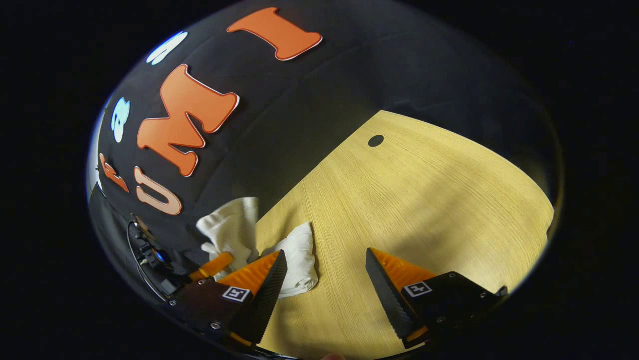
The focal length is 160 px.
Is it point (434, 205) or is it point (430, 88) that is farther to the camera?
point (430, 88)

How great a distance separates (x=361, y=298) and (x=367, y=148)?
443 mm

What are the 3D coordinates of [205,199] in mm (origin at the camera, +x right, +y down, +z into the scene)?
(-485, 75, 542)

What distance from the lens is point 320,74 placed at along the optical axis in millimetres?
373

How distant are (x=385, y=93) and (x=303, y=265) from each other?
669 mm

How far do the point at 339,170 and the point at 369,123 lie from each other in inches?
9.31

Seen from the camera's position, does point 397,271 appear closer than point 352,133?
Yes

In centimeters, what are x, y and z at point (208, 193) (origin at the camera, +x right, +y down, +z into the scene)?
(-45.1, 4.2, 52.6)

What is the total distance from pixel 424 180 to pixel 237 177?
575 millimetres

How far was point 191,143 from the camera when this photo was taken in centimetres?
36.7

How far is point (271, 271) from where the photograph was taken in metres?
0.099

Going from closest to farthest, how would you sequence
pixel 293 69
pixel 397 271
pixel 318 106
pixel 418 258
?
pixel 397 271 < pixel 418 258 < pixel 293 69 < pixel 318 106

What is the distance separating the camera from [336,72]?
38.0 cm

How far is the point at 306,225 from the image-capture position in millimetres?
429

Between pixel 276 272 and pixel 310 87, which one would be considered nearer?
pixel 276 272

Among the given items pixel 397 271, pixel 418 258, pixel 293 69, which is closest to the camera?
pixel 397 271

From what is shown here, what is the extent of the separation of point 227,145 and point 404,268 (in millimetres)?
537

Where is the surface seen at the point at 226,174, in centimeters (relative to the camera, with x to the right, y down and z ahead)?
(-33.9, -4.0, 50.2)

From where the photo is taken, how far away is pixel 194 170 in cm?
43.6

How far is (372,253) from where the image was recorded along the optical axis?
0.126 metres

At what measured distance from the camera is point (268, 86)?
1.163 feet

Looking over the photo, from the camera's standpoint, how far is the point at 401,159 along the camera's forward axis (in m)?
0.345

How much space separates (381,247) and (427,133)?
1.065ft
